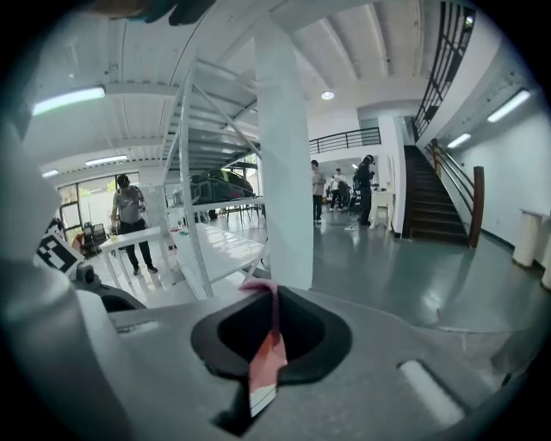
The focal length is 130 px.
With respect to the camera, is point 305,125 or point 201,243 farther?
point 201,243

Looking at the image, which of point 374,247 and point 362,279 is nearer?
point 362,279

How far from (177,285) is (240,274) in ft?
3.00

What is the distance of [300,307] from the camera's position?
75 mm

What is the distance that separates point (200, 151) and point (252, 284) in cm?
106.2

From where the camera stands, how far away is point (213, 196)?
28.45 inches

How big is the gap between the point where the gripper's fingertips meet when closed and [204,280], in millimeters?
653

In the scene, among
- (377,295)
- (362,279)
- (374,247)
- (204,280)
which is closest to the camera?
(204,280)

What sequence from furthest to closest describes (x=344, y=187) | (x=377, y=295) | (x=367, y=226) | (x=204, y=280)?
1. (x=344, y=187)
2. (x=367, y=226)
3. (x=377, y=295)
4. (x=204, y=280)

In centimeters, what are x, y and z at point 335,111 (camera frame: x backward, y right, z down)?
(-443.3, 257.0, -487.3)

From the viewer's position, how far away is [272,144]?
0.69 m

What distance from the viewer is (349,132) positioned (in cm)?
433.0

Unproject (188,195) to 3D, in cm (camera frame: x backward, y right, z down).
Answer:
(-50.1, -39.5, -11.5)

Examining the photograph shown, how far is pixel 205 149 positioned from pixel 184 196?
0.53 metres

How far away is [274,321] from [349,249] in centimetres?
195.0

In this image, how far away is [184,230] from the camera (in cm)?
164.4

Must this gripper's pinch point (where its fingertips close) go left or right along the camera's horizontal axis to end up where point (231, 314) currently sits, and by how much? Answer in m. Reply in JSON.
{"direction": "left", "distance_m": 0.018}

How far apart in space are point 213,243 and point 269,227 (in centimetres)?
71.6

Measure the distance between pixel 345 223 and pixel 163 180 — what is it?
140.63 inches

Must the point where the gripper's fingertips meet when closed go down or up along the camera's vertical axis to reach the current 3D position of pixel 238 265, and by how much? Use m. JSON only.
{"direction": "down", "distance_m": 0.242}

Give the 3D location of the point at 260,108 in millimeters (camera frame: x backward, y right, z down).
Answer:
(-666, -108, -722)

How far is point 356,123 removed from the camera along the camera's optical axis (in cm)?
415.0

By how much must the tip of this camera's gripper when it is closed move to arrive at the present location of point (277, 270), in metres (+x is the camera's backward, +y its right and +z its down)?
(-0.759, 0.009, 0.287)

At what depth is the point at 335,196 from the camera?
14.088 ft

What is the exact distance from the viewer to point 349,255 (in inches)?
61.56

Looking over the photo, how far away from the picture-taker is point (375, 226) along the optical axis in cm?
241.6

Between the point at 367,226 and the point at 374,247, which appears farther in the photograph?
the point at 367,226
